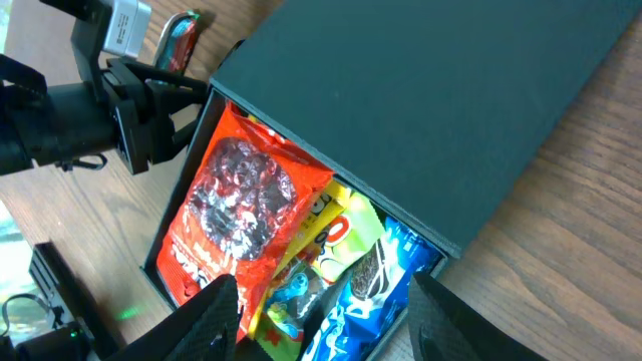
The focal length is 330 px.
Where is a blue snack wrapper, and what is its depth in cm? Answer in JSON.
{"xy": [373, 299], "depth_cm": 21.9}
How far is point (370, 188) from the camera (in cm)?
17.8
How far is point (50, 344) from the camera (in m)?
0.43
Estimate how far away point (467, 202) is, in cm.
16.2
